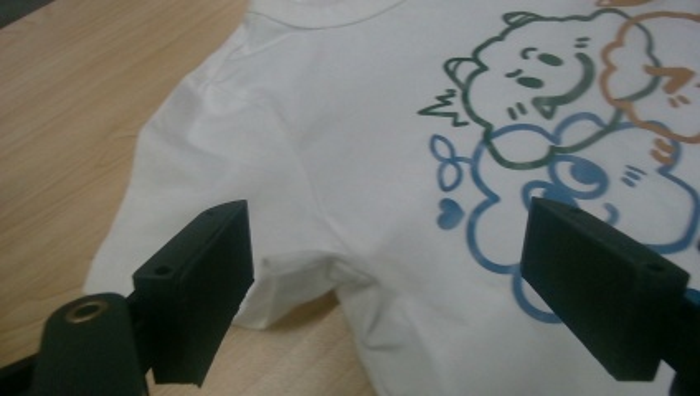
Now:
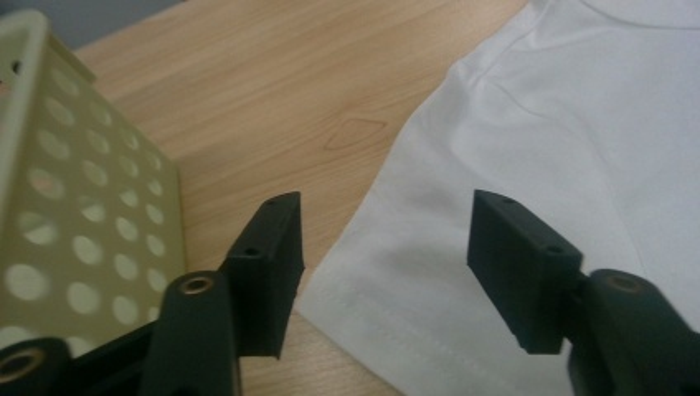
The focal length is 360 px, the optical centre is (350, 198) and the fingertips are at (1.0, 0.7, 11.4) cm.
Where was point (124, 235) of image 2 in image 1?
out of view
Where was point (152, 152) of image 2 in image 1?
out of view
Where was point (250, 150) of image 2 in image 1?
[28, 186]
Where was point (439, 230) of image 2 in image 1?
[186, 199]
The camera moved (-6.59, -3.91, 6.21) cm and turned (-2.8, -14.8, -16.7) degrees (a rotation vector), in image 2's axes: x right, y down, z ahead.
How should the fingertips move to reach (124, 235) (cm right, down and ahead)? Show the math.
In image 1: out of view, so can't triangulate
Depth by eye ≈ 12.2 cm
Right of the camera = (x − centre x) × depth / focal length = (124 − 350) × 12.2 / 360 = -7.7 cm
Down from the camera = (y − centre y) × depth / focal length = (235 − 198) × 12.2 / 360 = 1.3 cm
Offset = (right, down, depth) − fingertips = (-7.7, 1.3, 12.2) − (1.0, 0.7, 11.4) = (-8.7, 0.6, 0.8) cm
If I closed now, would that point be between the fingertips? no
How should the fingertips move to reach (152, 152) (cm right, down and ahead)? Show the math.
In image 1: out of view, so can't triangulate
Depth by eye ≈ 16.4 cm
Right of the camera = (x − centre x) × depth / focal length = (152 − 350) × 16.4 / 360 = -9.0 cm
Down from the camera = (y − centre y) × depth / focal length = (152 − 198) × 16.4 / 360 = -2.1 cm
Offset = (right, down, depth) − fingertips = (-9.0, -2.1, 16.4) − (1.0, 0.7, 11.4) = (-10.0, -2.8, 5.0) cm
If I closed now, would that point be between the fingertips? no
